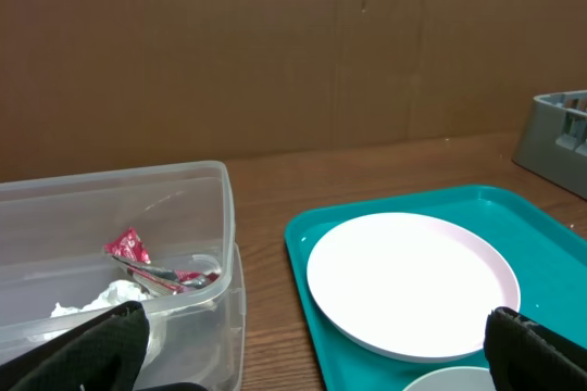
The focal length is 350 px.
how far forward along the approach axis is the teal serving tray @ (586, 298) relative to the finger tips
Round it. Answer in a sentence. The remaining forward travel before the fingers are even with the teal serving tray @ (586, 298) is 18 cm.
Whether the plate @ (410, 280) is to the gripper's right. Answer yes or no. yes
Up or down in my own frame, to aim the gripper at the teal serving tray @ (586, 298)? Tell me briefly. Go down.
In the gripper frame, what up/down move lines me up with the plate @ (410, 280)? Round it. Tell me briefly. You'd move 15 cm down.
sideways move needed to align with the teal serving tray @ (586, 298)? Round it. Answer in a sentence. I need to move sideways to line up with the teal serving tray @ (586, 298), and the move is 24 cm right.
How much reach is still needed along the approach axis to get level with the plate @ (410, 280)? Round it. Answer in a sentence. Measured along the approach axis, the fingertips are short of the plate @ (410, 280) by 20 cm.
